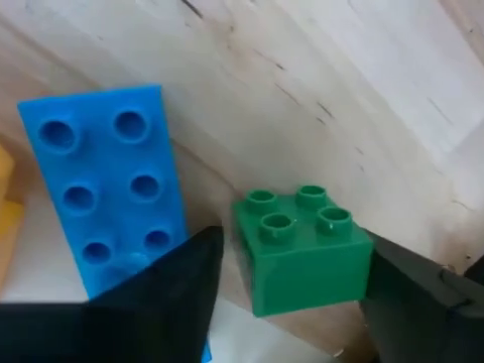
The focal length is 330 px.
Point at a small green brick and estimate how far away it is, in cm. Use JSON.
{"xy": [307, 246], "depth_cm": 8.3}
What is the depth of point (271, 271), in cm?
8.1
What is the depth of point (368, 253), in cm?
8.6
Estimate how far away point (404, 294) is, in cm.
7.2
